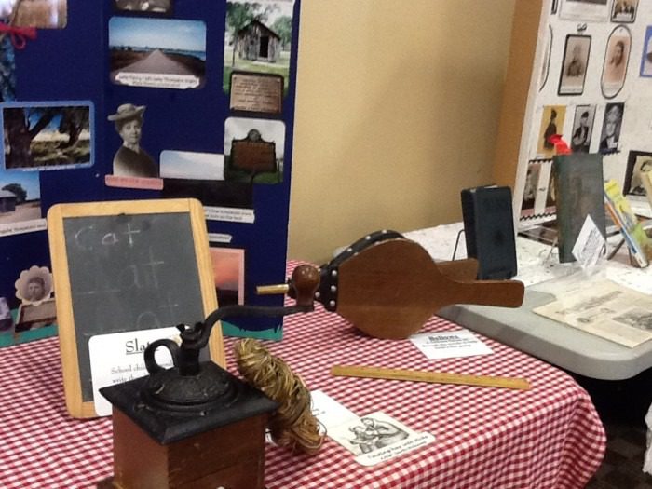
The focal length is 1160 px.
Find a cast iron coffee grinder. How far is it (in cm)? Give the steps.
Location: (196, 413)
Opposite edges: (132, 487), (313, 267)
Size in the image = sqrt((313 - 132)**2 + (487 - 267)**2) = 285 px
True size ~ 32.7 cm
Distance from the camera = focal length * true size / size in the image = 1160 * 32.7 / 285 = 133.1 cm
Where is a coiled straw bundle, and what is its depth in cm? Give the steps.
Location: (284, 393)
Opposite edges: (245, 338), (315, 453)
Size in the image = sqrt((315 - 245)**2 + (453 - 338)**2) = 135 px
True size ~ 16.4 cm
Distance from the camera = focal length * true size / size in the image = 1160 * 16.4 / 135 = 140.9 cm
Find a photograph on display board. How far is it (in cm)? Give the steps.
Location: (157, 52)
Opposite edges: (109, 47), (205, 58)
Size in the image = sqrt((205 - 109)**2 + (58 - 47)**2) = 97 px
True size ~ 13.8 cm
Distance from the camera = focal length * true size / size in the image = 1160 * 13.8 / 97 = 165.0 cm
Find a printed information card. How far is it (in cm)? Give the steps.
Location: (366, 431)
Opposite edges: (312, 411), (431, 442)
Size in the image = sqrt((431 - 312)**2 + (442 - 411)**2) = 123 px
True size ~ 16.2 cm
Distance from the camera = focal length * true size / size in the image = 1160 * 16.2 / 123 = 152.8 cm
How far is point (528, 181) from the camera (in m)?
2.37
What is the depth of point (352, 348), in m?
1.76
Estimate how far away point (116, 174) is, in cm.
169.0
